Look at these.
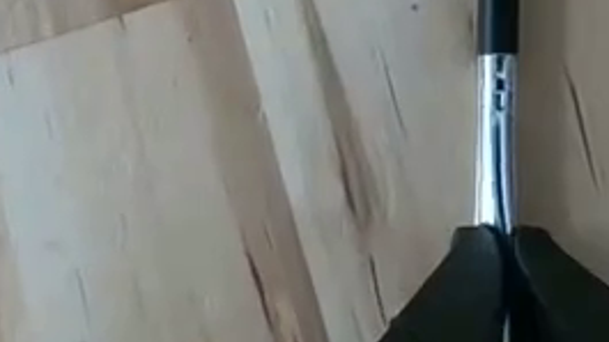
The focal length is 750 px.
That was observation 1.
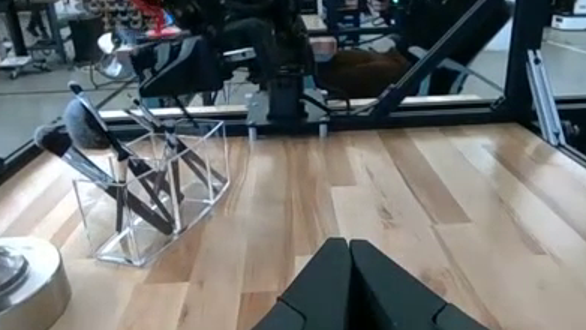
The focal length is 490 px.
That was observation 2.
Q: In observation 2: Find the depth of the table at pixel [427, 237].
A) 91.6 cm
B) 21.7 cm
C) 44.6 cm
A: C) 44.6 cm
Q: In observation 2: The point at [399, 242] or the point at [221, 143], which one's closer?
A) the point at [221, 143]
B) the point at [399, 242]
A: B) the point at [399, 242]
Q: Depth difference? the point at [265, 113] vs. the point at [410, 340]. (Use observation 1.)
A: 2.6 cm
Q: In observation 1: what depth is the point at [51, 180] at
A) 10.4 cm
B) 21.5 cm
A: A) 10.4 cm
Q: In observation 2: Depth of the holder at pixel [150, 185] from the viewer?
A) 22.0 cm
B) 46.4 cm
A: B) 46.4 cm
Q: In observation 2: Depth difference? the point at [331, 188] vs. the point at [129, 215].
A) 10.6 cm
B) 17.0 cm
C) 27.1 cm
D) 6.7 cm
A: A) 10.6 cm
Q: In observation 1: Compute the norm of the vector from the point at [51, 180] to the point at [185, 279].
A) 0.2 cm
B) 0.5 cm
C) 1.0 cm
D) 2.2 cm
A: D) 2.2 cm
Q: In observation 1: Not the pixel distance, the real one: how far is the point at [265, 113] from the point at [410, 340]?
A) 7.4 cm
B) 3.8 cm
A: B) 3.8 cm
